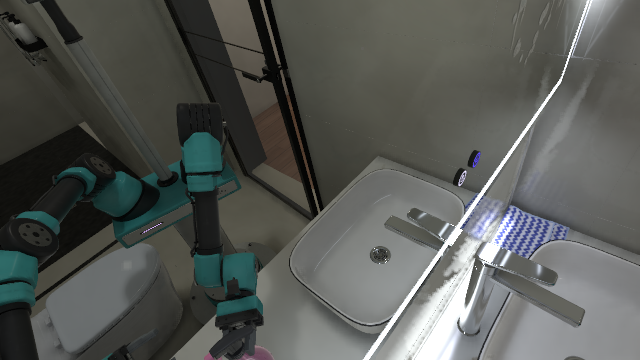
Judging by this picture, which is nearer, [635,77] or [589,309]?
[635,77]

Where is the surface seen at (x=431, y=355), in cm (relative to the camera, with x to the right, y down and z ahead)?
(26.8, 42.2, 79.1)

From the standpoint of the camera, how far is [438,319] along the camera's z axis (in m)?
0.845

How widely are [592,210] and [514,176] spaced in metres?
0.208

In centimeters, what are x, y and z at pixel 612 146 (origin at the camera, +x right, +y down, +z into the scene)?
(67.8, -7.8, 76.4)

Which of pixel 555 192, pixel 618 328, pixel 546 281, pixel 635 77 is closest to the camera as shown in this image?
pixel 546 281

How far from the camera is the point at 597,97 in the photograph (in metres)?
0.725

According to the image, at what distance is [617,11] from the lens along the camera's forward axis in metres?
0.621

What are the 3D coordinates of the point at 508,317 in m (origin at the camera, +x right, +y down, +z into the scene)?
(0.431, 0.314, 0.753)

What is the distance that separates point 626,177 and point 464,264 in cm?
42.6

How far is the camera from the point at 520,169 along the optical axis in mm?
953

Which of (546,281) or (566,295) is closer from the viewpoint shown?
(546,281)

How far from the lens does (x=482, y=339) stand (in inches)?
31.37

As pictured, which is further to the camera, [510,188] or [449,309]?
[510,188]

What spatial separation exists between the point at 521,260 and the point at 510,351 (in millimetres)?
301

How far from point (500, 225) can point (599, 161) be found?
30.2cm

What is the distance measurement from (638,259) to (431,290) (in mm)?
645

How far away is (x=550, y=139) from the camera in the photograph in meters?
0.849

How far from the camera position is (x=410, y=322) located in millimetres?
633

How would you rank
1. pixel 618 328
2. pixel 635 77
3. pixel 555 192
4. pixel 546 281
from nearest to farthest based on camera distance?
pixel 546 281 → pixel 635 77 → pixel 618 328 → pixel 555 192

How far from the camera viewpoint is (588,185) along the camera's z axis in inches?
33.67

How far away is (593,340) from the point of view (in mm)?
735

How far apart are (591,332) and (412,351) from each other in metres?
0.405
